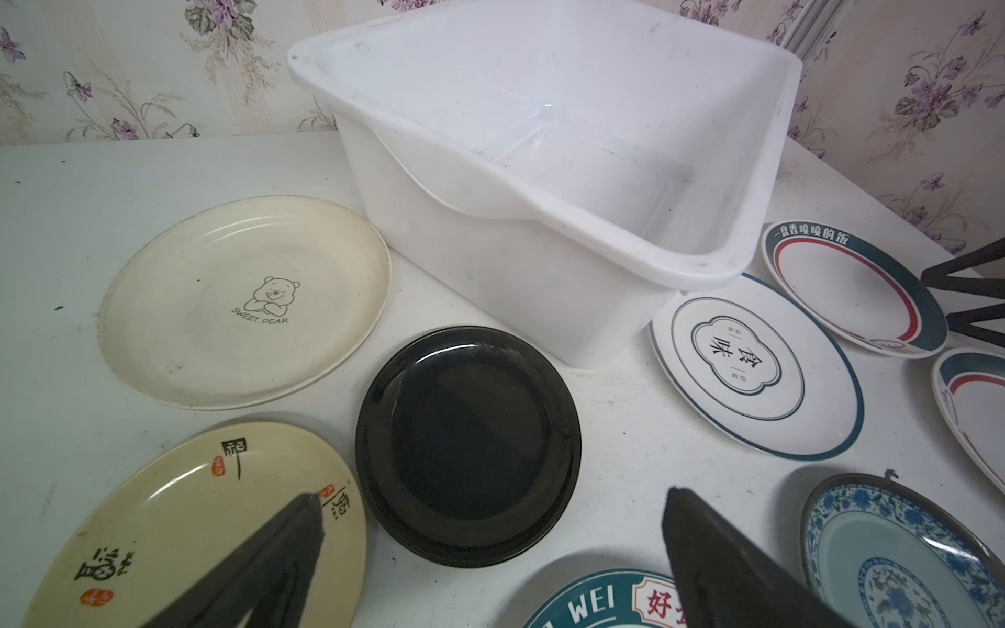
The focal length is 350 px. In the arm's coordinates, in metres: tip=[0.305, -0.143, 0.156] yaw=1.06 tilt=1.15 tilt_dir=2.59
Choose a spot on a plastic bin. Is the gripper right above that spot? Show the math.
Plastic bin: at (490, 260)
Spot straight below the gripper: (472, 568)
Offset right in the picture ≈ 0.006 m
Offset up in the picture ≈ 0.158 m
Picture right, in the arm's axes = (cos(yaw), sin(yaw)) = (cos(1.06), sin(1.06)) = (0.489, 0.872)
Picture up, in the arm's axes = (-sin(yaw), cos(yaw)) = (-0.872, 0.489)
Move = offset right · picture right + offset up · picture up = 0.006 · (0.489, 0.872) + 0.158 · (-0.872, 0.489) = (-0.135, 0.082) m
New position = tip + move = (0.305, -0.143) + (-0.135, 0.082) = (0.170, -0.061) m
Distance to move = √((-0.135)² + 0.082²) = 0.158 m
Lined up (within 0.02 m)? 0.158 ≥ 0.02, so no
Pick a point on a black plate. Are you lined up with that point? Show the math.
Black plate: at (467, 445)
Spot straight below the gripper: (472, 568)
Offset right in the picture ≈ -0.004 m
Offset up in the picture ≈ 0.067 m
Picture right, in the arm's axes = (cos(yaw), sin(yaw)) = (cos(1.06), sin(1.06)) = (0.489, 0.872)
Picture up, in the arm's axes = (-sin(yaw), cos(yaw)) = (-0.872, 0.489)
Move = offset right · picture right + offset up · picture up = -0.004 · (0.489, 0.872) + 0.067 · (-0.872, 0.489) = (-0.060, 0.029) m
New position = tip + move = (0.305, -0.143) + (-0.060, 0.029) = (0.245, -0.114) m
Distance to move = √((-0.060)² + 0.029²) = 0.067 m
Lined up (within 0.02 m)? 0.067 ≥ 0.02, so no
